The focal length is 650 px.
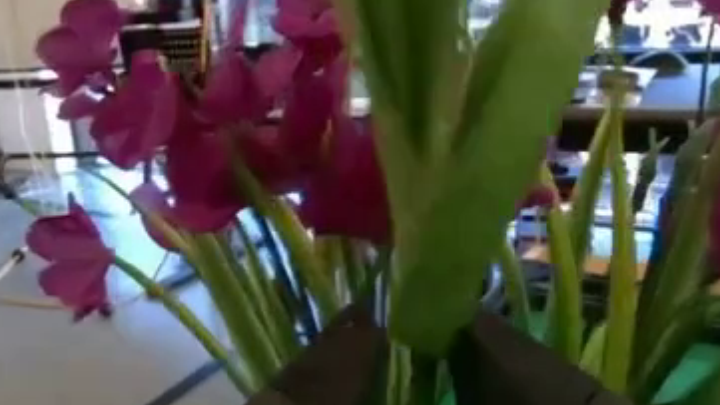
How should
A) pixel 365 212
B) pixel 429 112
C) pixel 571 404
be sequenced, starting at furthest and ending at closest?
1. pixel 365 212
2. pixel 429 112
3. pixel 571 404

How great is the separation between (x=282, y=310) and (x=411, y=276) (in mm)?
48

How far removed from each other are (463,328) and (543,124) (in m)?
0.03

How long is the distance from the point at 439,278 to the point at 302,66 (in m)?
0.06

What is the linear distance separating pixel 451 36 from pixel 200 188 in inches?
2.68

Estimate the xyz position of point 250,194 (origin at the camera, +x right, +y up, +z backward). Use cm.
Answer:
(-2.2, 0.2, -13.0)

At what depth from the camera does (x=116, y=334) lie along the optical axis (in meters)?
2.49

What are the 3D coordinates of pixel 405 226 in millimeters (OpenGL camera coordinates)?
(7, -3, -91)

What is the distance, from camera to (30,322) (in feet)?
8.56

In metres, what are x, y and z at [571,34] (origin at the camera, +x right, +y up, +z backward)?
(0.027, 0.021, -0.082)

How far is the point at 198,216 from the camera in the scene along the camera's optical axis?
133mm

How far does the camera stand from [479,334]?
8.8 cm

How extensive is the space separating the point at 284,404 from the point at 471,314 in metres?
0.04

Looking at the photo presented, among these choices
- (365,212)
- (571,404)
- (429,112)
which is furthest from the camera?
(365,212)

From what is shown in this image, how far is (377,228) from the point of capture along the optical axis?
0.12 m

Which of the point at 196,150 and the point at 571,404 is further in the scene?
the point at 196,150

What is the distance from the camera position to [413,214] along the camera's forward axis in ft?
0.30

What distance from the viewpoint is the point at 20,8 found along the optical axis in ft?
12.55

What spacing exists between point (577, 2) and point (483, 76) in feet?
0.05

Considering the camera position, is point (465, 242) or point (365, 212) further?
point (365, 212)

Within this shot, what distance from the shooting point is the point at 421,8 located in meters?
0.08

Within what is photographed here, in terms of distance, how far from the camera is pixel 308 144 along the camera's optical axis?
0.410 ft

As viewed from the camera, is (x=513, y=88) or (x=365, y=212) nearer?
(x=513, y=88)
